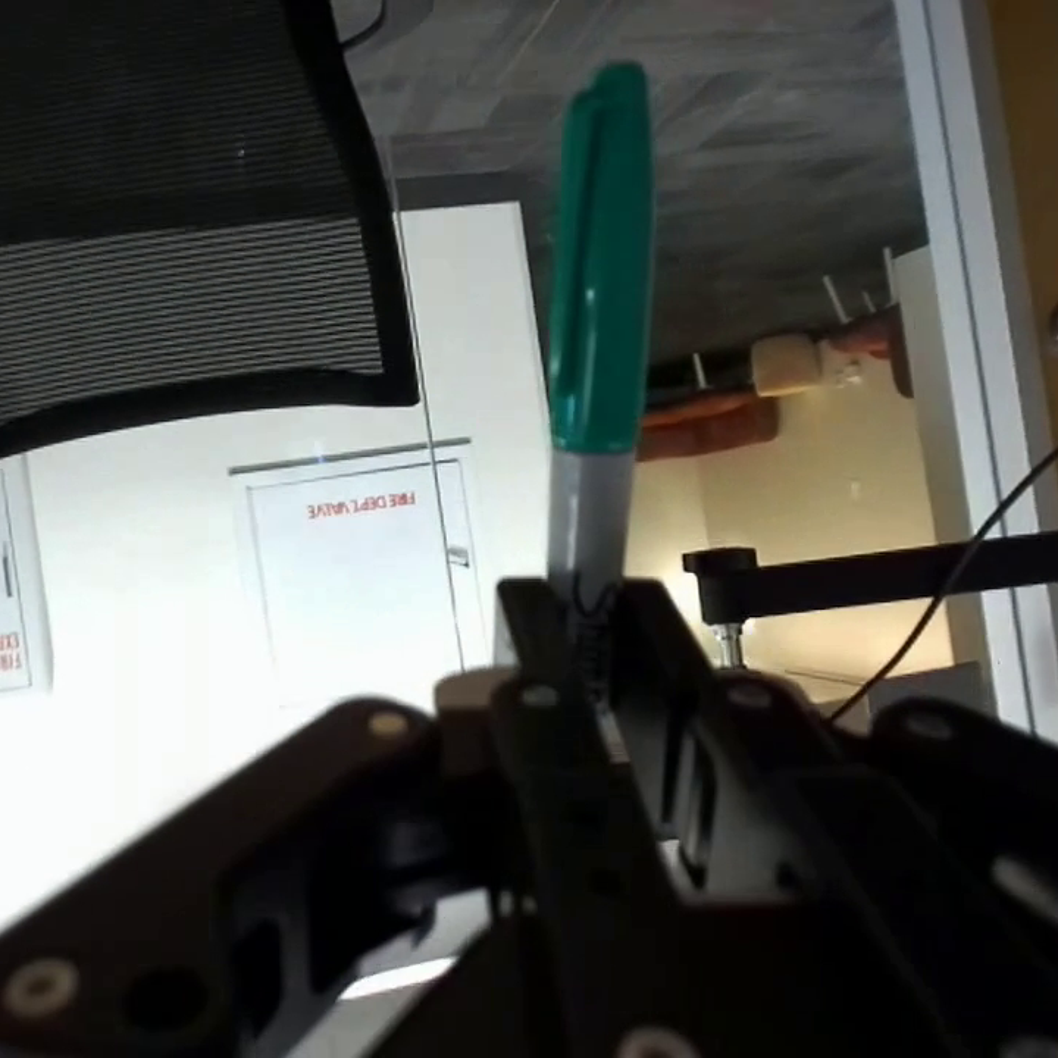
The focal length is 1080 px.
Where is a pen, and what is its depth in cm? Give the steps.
Location: (598, 548)
Edge pixels: (549, 383), (644, 388)
Size in pixels = √((644 - 549)² + (388 - 383)²) = 95 px
Actual size ≈ 1.3 cm
Distance from the camera = focal length × actual size / size in pixels = 1080 × 1.3 / 95 = 14.8 cm
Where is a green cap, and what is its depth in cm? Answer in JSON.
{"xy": [617, 252], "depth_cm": 13.9}
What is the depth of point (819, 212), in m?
4.333
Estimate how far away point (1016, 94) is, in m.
1.637
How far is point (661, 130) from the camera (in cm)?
328.6
